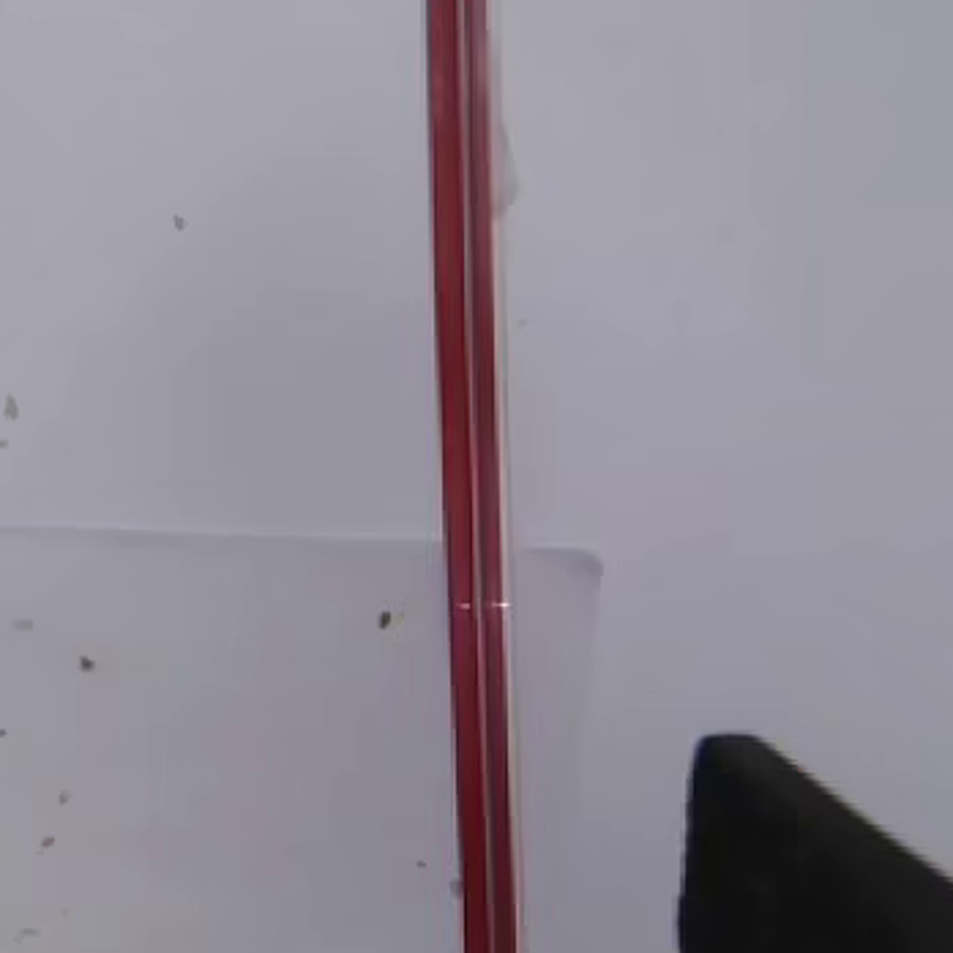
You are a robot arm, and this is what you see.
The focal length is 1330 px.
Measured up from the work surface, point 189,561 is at 0.0 centimeters.
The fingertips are 13.2 centimeters off the work surface.
